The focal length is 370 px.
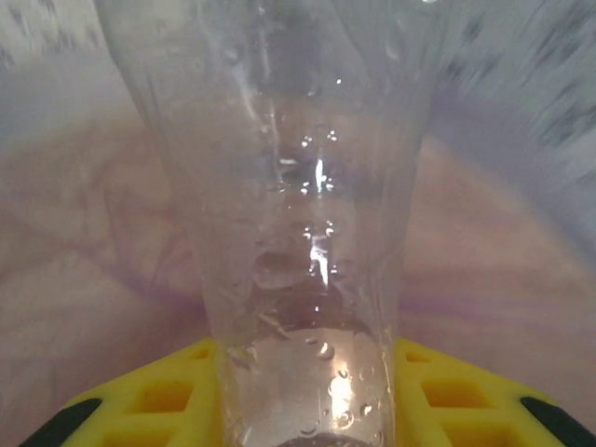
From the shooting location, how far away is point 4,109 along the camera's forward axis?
0.32 m

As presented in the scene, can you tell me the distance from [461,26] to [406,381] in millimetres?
242

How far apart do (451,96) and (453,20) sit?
0.202 ft

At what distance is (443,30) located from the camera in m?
0.24

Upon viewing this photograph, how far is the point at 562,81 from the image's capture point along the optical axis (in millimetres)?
255

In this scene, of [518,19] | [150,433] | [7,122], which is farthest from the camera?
[7,122]

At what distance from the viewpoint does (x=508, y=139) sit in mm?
309

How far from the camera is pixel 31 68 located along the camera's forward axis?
316mm

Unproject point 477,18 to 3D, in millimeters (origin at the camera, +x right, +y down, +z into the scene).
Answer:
(109, -129, 226)

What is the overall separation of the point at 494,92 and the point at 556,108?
0.165ft

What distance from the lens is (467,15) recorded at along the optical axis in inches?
8.88

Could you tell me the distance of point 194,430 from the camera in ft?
0.18

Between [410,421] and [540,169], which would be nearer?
[410,421]

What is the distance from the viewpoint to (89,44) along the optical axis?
28.6cm

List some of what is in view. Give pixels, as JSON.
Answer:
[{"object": "clear bottle", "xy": [298, 233]}]

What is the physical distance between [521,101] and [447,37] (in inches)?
3.32

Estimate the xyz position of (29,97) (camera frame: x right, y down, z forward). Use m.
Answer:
(-0.252, -0.117, 0.334)

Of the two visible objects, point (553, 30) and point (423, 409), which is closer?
point (423, 409)
